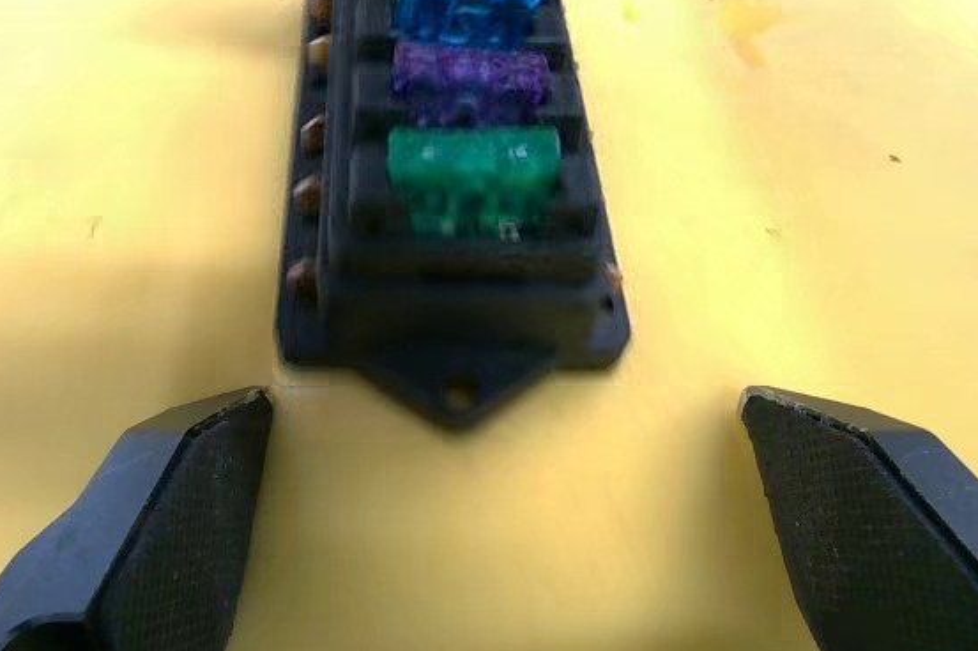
how long is the small fuses at x=471, y=177
(A) 0.02 meters (B) 0.04 meters (C) 0.01 meters (D) 0.08 meters
Answer: A
Is the small fuses at x=471, y=177 more than 0.03 meters wide, edge to edge?
(A) No (B) Yes
Answer: A
